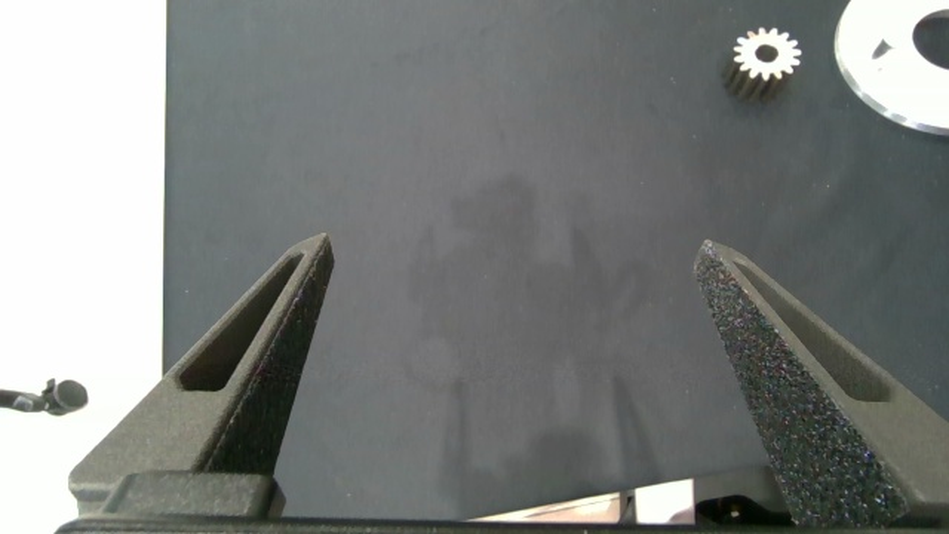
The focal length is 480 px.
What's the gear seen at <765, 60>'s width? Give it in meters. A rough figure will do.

0.04

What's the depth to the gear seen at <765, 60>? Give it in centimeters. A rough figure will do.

33

